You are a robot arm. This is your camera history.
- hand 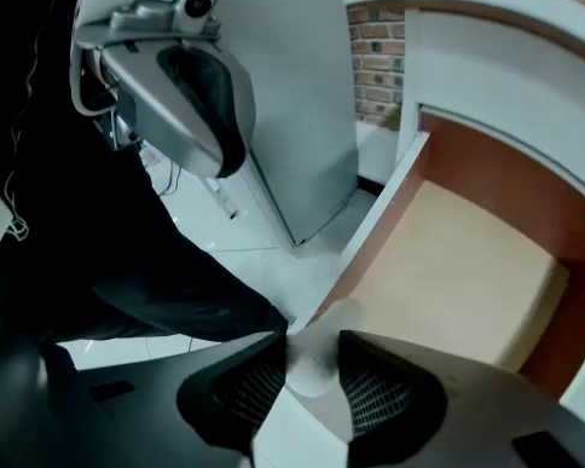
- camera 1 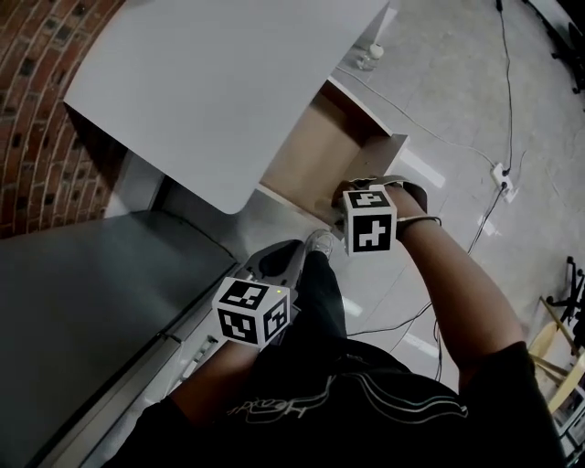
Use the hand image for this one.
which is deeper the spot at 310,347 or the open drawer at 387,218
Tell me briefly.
It's the open drawer at 387,218.
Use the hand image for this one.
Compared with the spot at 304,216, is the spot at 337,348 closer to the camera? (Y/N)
Y
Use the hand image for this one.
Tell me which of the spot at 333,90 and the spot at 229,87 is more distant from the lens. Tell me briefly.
The spot at 333,90 is more distant.
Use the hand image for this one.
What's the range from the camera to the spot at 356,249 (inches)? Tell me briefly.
Depth: 7.1 inches.
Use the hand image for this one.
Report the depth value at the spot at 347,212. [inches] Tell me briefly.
Depth: 34.0 inches.
